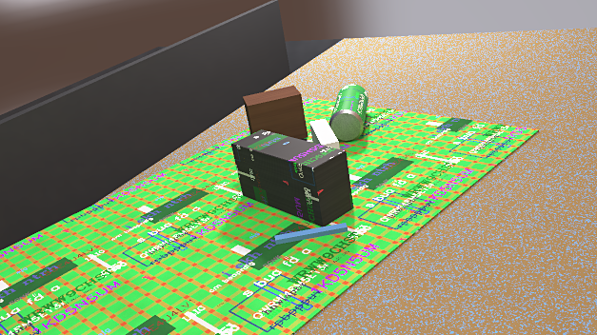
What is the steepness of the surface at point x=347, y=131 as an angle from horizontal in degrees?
90

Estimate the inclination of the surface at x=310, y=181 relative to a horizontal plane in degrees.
89

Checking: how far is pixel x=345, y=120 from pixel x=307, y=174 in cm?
24

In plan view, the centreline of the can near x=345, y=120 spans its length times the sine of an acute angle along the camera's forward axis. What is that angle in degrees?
81

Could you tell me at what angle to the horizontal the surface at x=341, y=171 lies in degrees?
90

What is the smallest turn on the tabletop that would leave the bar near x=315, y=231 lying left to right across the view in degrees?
5

